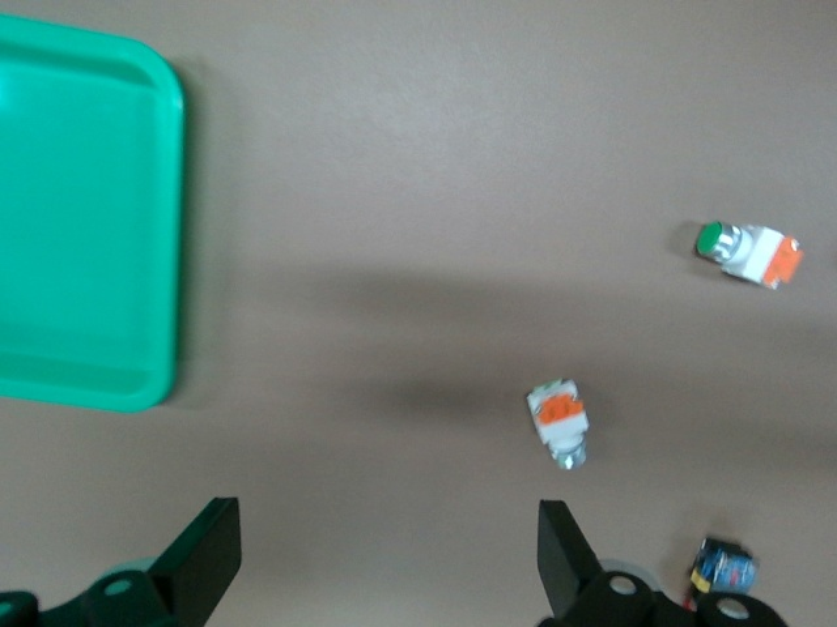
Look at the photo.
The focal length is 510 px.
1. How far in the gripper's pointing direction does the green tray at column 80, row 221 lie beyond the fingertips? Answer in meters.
0.224
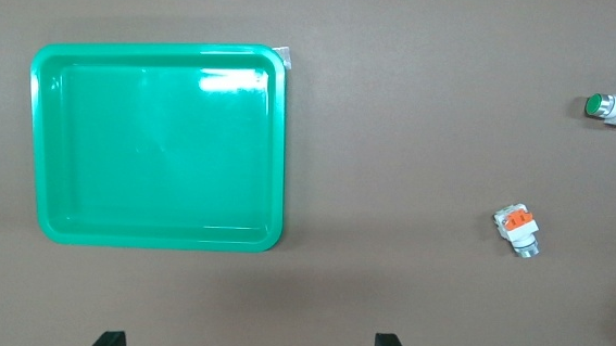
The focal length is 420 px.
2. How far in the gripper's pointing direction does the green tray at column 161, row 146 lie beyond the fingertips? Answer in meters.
0.412
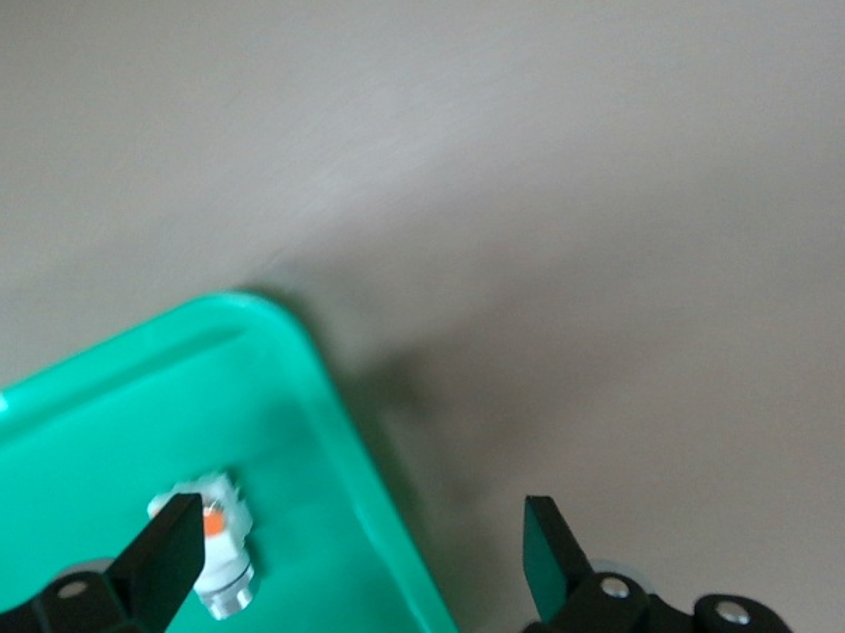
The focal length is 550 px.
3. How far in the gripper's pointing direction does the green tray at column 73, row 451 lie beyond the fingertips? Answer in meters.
0.102
